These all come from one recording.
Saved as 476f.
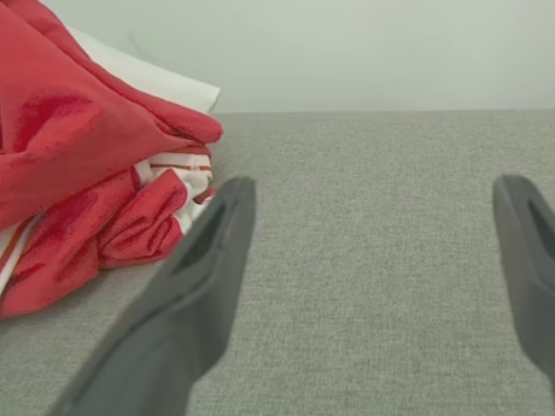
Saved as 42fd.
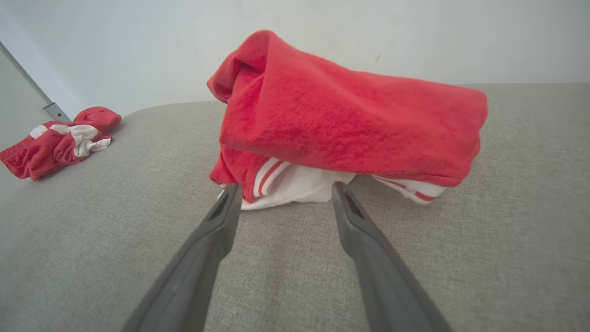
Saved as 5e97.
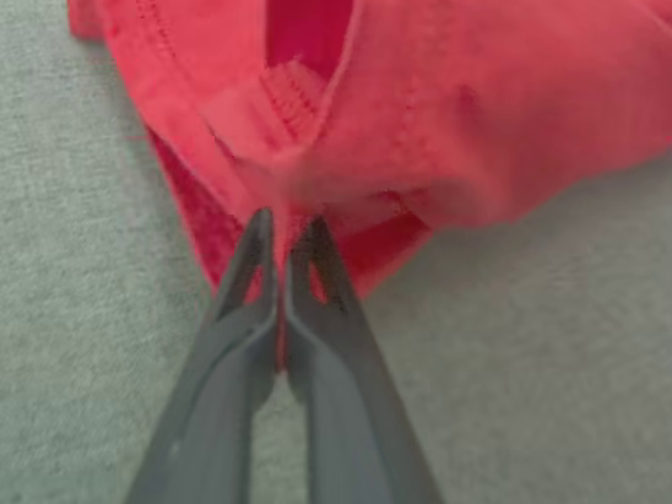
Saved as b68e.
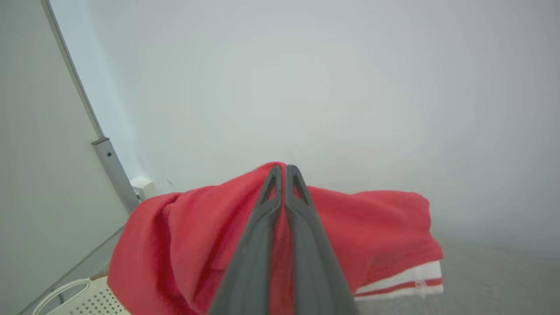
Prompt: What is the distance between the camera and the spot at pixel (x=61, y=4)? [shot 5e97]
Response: 19.6 centimeters.

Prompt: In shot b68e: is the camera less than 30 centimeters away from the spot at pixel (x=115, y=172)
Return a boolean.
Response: False

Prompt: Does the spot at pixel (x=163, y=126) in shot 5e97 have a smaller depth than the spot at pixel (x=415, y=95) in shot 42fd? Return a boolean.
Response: False

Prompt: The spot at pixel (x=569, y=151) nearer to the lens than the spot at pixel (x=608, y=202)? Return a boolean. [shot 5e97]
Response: True

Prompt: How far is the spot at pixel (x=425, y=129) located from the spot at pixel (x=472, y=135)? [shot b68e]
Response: 7.0 centimeters.

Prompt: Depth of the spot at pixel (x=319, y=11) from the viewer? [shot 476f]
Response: 59.3 centimeters.

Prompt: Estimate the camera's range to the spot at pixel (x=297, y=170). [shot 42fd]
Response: 15.8 centimeters.

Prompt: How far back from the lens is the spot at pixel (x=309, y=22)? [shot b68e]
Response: 35.2 centimeters.

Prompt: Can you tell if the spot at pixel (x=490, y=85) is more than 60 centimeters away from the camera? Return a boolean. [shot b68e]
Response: False

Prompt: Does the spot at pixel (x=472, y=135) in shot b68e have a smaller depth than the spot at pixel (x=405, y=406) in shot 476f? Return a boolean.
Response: False

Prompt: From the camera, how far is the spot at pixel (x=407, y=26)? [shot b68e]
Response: 30.3 centimeters.

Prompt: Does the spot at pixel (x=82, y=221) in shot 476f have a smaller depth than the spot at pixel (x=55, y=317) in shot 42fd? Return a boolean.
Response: False

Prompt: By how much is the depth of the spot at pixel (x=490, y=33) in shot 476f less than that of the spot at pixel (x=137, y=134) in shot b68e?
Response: 8.5 centimeters.

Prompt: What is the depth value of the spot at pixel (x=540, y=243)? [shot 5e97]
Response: 17.9 centimeters.

